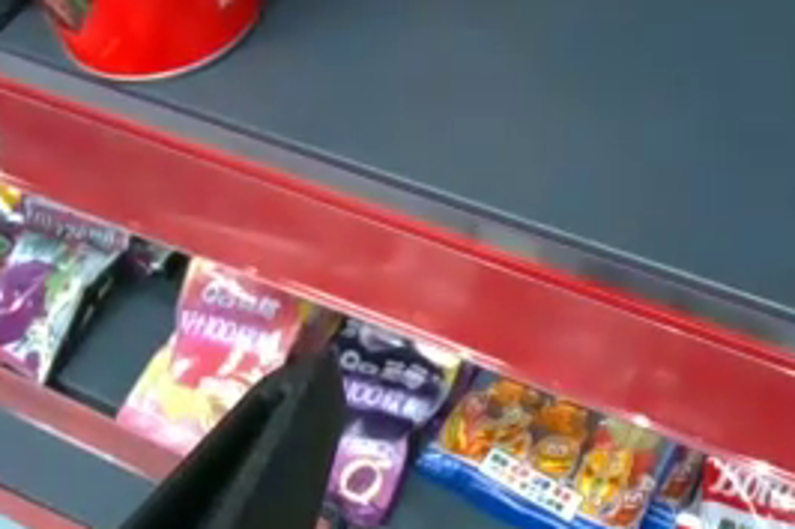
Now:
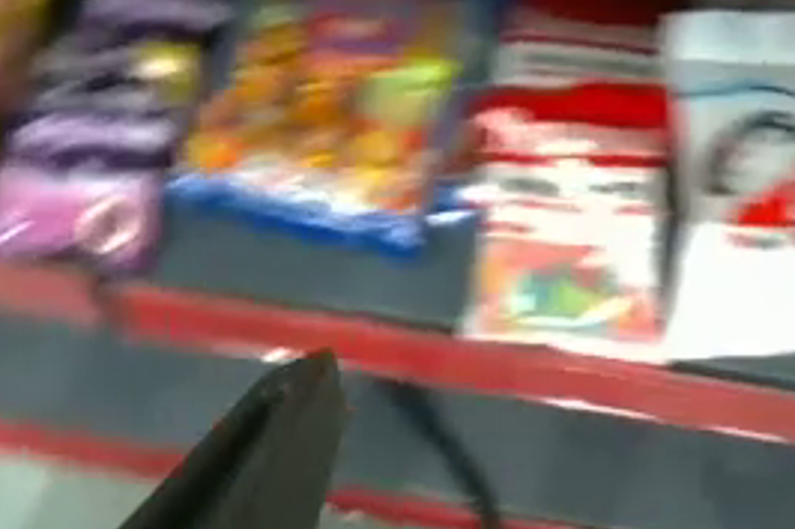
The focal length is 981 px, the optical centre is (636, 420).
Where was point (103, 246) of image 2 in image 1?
[354, 496]
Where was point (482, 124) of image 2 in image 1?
[711, 462]
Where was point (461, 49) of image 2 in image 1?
hidden
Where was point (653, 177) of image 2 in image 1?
out of view
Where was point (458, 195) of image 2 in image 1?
[673, 524]
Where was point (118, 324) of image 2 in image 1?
out of view
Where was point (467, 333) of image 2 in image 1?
out of view
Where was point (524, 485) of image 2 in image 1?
out of view
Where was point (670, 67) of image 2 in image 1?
out of view
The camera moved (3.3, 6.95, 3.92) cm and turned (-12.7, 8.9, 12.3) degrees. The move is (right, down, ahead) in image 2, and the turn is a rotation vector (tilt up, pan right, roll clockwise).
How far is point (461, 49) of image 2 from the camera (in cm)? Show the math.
Same point in image 1: hidden, so can't triangulate
Estimated depth: about 63.9 cm
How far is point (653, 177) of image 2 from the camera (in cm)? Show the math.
Same point in image 1: out of view, so can't triangulate
Estimated depth: about 60.1 cm
